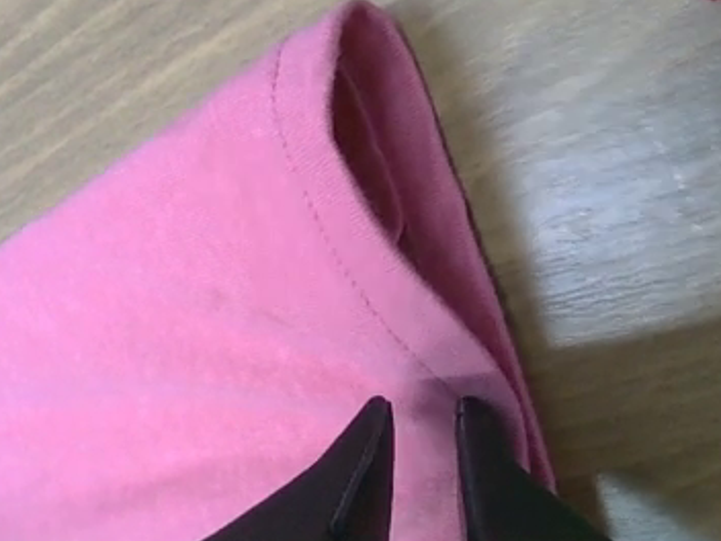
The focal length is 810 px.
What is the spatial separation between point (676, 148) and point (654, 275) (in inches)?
0.82

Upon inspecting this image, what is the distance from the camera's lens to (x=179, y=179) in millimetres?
183

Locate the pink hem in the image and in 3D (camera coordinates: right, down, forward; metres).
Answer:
[203, 347], at (-0.036, 0.018, 0.191)

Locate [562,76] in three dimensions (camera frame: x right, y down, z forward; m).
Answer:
(0.033, -0.032, 0.132)

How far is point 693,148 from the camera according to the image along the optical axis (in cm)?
12.0

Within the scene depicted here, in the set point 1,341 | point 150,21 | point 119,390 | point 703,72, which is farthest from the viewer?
point 1,341

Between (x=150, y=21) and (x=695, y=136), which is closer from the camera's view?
(x=695, y=136)

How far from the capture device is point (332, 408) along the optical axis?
0.571 feet

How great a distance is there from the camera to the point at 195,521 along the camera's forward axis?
0.685ft

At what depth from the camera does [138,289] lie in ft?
0.654

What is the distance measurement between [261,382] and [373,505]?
0.254 feet

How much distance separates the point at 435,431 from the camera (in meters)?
0.159

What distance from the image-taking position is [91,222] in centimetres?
20.3

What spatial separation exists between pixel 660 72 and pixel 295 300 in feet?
0.282

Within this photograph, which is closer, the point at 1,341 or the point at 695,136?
the point at 695,136

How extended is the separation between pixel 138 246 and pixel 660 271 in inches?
4.80

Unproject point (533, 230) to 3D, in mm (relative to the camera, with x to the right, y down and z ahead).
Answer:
(30, -7, 139)

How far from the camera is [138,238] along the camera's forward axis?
0.640 feet
